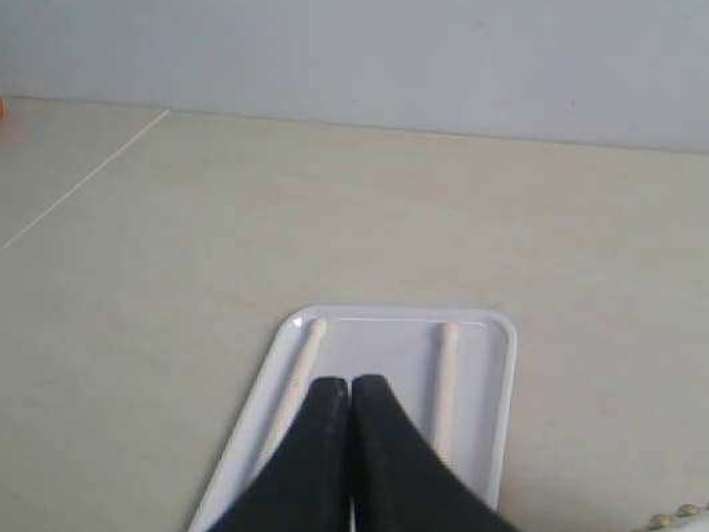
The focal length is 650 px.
Measured from the camera, the tray at (505, 350) is 48cm away.
Checking the point at (146, 134) against the point at (154, 304), the one with less depth is the point at (154, 304).
The depth of the sticks at (448, 374) is 48cm.
From the lens, the point at (55, 358) is about 61cm away.
From the camera's viewpoint, the farther of the point at (45, 376) and the point at (460, 344) is the point at (45, 376).
